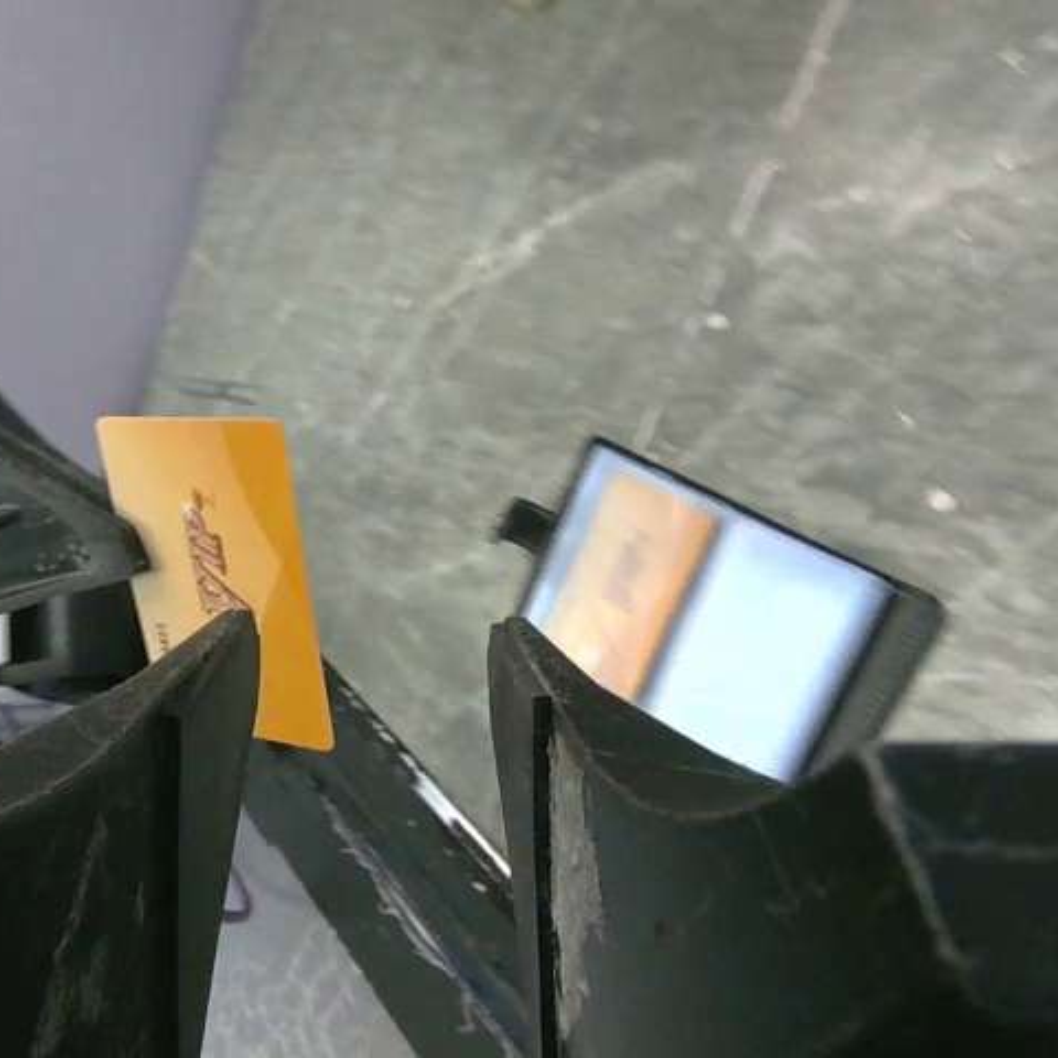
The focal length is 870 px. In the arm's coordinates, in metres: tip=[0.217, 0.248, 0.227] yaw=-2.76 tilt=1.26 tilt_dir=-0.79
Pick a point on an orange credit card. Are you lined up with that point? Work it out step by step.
Orange credit card: at (201, 486)
Spot straight below the gripper: (884, 652)
Error right in the picture ≈ -0.062 m
Error up in the picture ≈ 0.033 m
Picture right, in the arm's axes = (cos(yaw), sin(yaw)) = (cos(-2.76), sin(-2.76)) = (-0.928, -0.372)
Picture up, in the arm's axes = (-sin(yaw), cos(yaw)) = (0.372, -0.928)
Move = error right × picture right + error up × picture up = -0.062 × (-0.928, -0.372) + 0.033 × (0.372, -0.928) = (0.070, -0.008) m
Goal = tip + move = (0.217, 0.248) + (0.070, -0.008) = (0.287, 0.240) m
Length of the move = √(0.070² + (-0.008)²) = 0.070 m
Lined up (within 0.02 m)? 0.070 ≥ 0.02, so no
